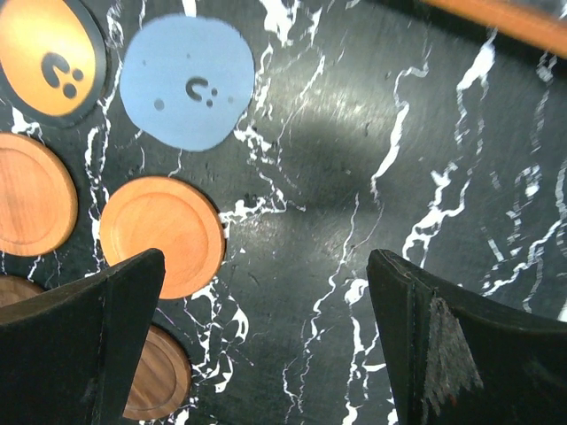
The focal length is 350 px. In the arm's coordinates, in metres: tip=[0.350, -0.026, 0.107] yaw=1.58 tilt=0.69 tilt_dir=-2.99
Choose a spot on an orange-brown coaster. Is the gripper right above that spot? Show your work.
Orange-brown coaster: pixel (38, 195)
Spot straight below the gripper: (284, 214)
Error right in the picture ≈ -0.175 m
Error up in the picture ≈ 0.012 m
Picture right, in the arm's axes = (cos(yaw), sin(yaw)) = (cos(1.58), sin(1.58)) = (-0.009, 1.000)
Picture up, in the arm's axes = (-sin(yaw), cos(yaw)) = (-1.000, -0.009)
Move = error right × picture right + error up × picture up = -0.175 × (-0.009, 1.000) + 0.012 × (-1.000, -0.009) = (-0.010, -0.175) m
Goal = tip + move = (0.350, -0.026) + (-0.010, -0.175) = (0.340, -0.201) m
Length of the move = √((-0.010)² + (-0.175)²) = 0.175 m
Lined up (within 0.02 m)? 0.175 ≥ 0.02, so no
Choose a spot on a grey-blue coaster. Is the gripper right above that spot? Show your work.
Grey-blue coaster: pixel (188, 71)
Spot straight below the gripper: (284, 214)
Error right in the picture ≈ -0.061 m
Error up in the picture ≈ 0.093 m
Picture right, in the arm's axes = (cos(yaw), sin(yaw)) = (cos(1.58), sin(1.58)) = (-0.009, 1.000)
Picture up, in the arm's axes = (-sin(yaw), cos(yaw)) = (-1.000, -0.009)
Move = error right × picture right + error up × picture up = -0.061 × (-0.009, 1.000) + 0.093 × (-1.000, -0.009) = (-0.092, -0.062) m
Goal = tip + move = (0.350, -0.026) + (-0.092, -0.062) = (0.258, -0.088) m
Length of the move = √((-0.092)² + (-0.062)²) = 0.111 m
Lined up (within 0.02 m)? 0.111 ≥ 0.02, so no
